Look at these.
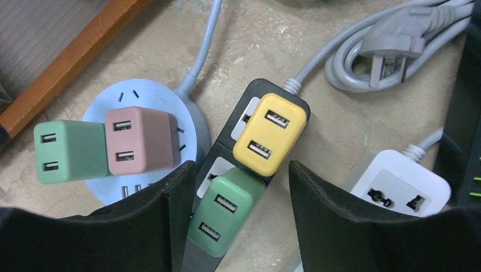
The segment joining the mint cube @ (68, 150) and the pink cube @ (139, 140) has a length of 5.1 cm.
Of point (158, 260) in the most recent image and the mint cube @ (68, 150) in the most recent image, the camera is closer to point (158, 260) in the most recent image.
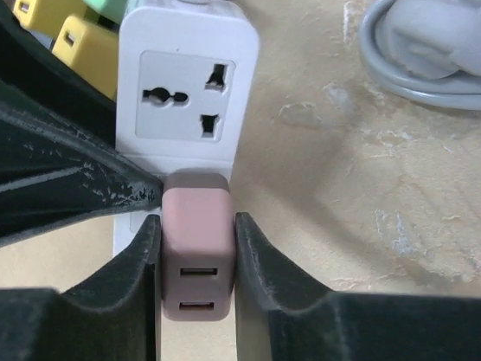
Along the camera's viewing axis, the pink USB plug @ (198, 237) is 12.4 cm out.
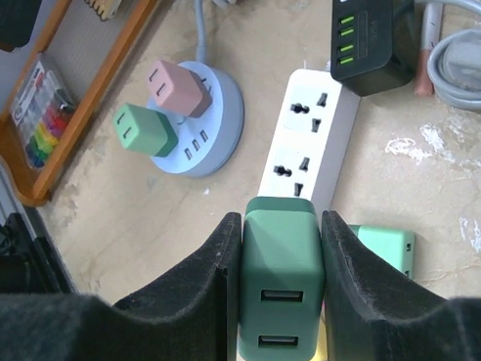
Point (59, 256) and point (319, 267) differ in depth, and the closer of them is point (319, 267).
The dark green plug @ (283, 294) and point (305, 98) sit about 22.4 cm from each other.
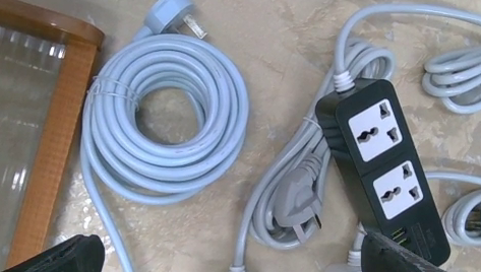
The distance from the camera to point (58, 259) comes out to 11.4 cm.
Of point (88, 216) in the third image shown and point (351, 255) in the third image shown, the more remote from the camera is point (88, 216) in the third image shown.
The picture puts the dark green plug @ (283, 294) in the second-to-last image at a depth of 11.8 cm.
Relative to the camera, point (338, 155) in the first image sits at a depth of 19.0 cm.
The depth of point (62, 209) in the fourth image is 31.8 cm.
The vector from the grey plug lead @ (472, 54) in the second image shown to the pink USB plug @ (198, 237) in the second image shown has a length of 10.9 cm.
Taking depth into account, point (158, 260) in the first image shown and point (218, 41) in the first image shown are 18.1 cm apart.
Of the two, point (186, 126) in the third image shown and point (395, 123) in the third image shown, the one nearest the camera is point (395, 123) in the third image shown.
